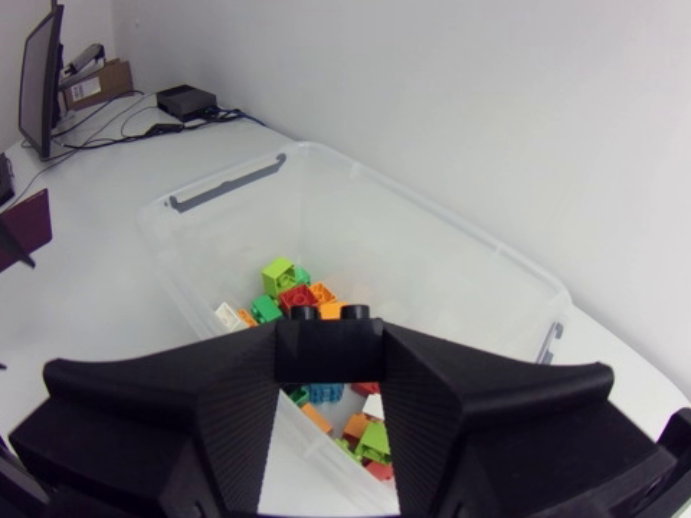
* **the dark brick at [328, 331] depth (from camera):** 3.7 inches
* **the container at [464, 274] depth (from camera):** 9.6 inches
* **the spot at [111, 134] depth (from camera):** 28.5 inches
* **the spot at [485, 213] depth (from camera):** 19.3 inches
